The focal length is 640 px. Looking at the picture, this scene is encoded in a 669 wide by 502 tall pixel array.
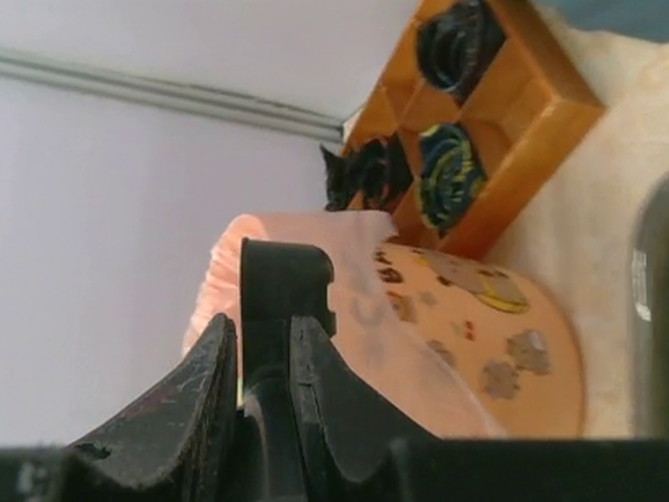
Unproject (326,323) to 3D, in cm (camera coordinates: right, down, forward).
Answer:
(-0.3, 2.0, 18.1)

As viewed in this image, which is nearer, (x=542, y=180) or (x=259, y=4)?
(x=542, y=180)

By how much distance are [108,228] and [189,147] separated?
172mm

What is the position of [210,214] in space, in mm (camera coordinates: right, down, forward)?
(-180, -53, 918)

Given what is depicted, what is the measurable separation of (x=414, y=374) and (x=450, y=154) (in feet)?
0.90

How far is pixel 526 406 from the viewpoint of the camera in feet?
1.44

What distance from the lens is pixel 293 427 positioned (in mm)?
107

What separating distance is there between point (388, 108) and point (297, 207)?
26.3 cm

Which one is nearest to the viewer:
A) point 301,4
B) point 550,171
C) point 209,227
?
point 550,171

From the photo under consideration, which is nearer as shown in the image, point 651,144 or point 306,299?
point 306,299

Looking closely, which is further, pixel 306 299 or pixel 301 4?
pixel 301 4

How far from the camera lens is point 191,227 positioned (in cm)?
90.1

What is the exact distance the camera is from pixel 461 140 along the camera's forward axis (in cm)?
56.4

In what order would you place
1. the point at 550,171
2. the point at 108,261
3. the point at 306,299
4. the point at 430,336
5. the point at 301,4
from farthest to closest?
the point at 108,261 > the point at 301,4 > the point at 550,171 > the point at 430,336 > the point at 306,299

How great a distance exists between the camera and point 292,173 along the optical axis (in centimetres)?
98.7

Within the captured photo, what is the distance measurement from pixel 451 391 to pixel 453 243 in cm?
22.5

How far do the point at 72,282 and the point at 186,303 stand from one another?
15.4 centimetres

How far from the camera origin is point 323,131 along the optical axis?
1.01 metres

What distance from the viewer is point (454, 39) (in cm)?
58.4

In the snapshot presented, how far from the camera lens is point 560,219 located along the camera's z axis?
0.53 m

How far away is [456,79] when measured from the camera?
57.6 centimetres

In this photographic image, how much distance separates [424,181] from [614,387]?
0.26 m

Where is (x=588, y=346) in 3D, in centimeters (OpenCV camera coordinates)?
(18.7, 7.0, 48.4)
